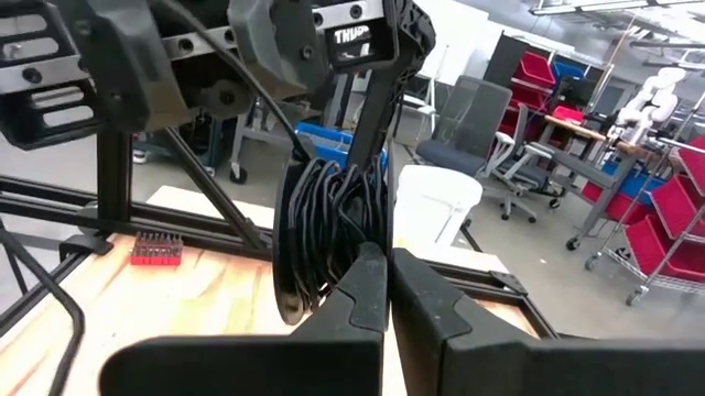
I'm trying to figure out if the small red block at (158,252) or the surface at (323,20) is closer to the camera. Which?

the surface at (323,20)

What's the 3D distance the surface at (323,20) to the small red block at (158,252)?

approx. 47 cm

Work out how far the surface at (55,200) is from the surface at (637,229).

approx. 342 cm

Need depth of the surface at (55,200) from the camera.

approx. 57 cm

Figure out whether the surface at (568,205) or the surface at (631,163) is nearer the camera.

the surface at (631,163)

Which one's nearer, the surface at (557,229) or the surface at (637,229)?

the surface at (637,229)

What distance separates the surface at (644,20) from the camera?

approx. 466 cm

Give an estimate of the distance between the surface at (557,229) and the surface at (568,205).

approx. 94 cm

